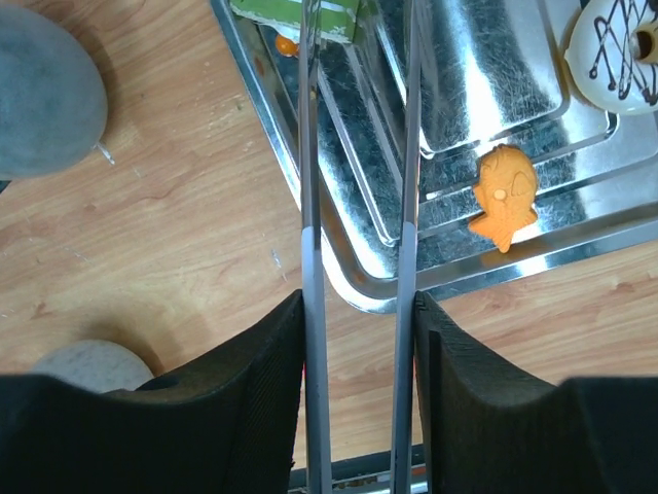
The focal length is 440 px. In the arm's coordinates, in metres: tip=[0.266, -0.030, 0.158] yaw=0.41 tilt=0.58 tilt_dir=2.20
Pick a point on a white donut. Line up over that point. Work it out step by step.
White donut: pixel (640, 59)
Going straight down, the gripper lands at: (403, 209)
Error right in the picture ≈ 0.118 m
Error up in the picture ≈ 0.086 m
Picture right, in the arm's axes = (cos(yaw), sin(yaw)) = (cos(0.41), sin(0.41)) = (0.917, 0.399)
Picture up, in the arm's axes = (-sin(yaw), cos(yaw)) = (-0.399, 0.917)
Move = error right × picture right + error up × picture up = 0.118 × (0.917, 0.399) + 0.086 × (-0.399, 0.917) = (0.074, 0.126) m
New position = tip + move = (0.266, -0.030) + (0.074, 0.126) = (0.340, 0.096) m
Distance to move = √(0.074² + 0.126²) = 0.146 m
Lined up to begin with (within 0.02 m)? 0.146 ≥ 0.02, so no
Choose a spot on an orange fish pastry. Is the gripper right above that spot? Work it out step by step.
Orange fish pastry: pixel (507, 185)
Going straight down, the gripper lands at: (403, 209)
Error right in the picture ≈ 0.061 m
Error up in the picture ≈ 0.020 m
Picture right, in the arm's axes = (cos(yaw), sin(yaw)) = (cos(0.41), sin(0.41)) = (0.917, 0.399)
Picture up, in the arm's axes = (-sin(yaw), cos(yaw)) = (-0.399, 0.917)
Move = error right × picture right + error up × picture up = 0.061 × (0.917, 0.399) + 0.020 × (-0.399, 0.917) = (0.048, 0.043) m
New position = tip + move = (0.266, -0.030) + (0.048, 0.043) = (0.314, 0.013) m
Distance to move = √(0.048² + 0.043²) = 0.064 m
Lined up (within 0.02 m)? 0.064 ≥ 0.02, so no
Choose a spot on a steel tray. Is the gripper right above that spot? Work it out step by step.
Steel tray: pixel (646, 175)
Going straight down, the gripper lands at: (403, 209)
Error right in the picture ≈ 0.143 m
Error up in the picture ≈ 0.025 m
Picture right, in the arm's axes = (cos(yaw), sin(yaw)) = (cos(0.41), sin(0.41)) = (0.917, 0.399)
Picture up, in the arm's axes = (-sin(yaw), cos(yaw)) = (-0.399, 0.917)
Move = error right × picture right + error up × picture up = 0.143 × (0.917, 0.399) + 0.025 × (-0.399, 0.917) = (0.121, 0.080) m
New position = tip + move = (0.266, -0.030) + (0.121, 0.080) = (0.387, 0.050) m
Distance to move = √(0.121² + 0.080²) = 0.145 m
Lined up (within 0.02 m)? 0.145 ≥ 0.02, so no
